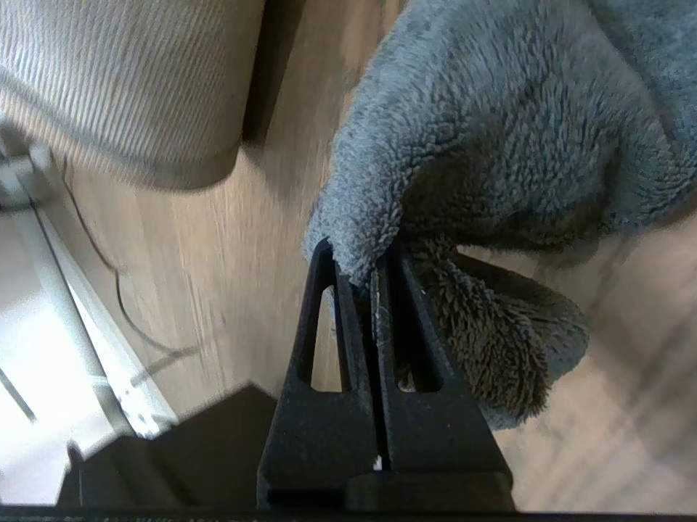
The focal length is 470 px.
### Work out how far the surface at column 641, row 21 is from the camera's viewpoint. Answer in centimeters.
I'd estimate 14.6 cm.

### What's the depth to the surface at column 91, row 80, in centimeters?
22.0 cm from the camera.

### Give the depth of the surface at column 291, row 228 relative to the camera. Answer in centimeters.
36.6 cm, roughly.

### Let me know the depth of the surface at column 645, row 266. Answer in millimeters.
It's 182 mm away.

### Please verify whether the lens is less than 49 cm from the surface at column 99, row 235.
Nope.

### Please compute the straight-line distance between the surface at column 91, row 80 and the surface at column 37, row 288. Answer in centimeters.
It comes to 192.4 cm.

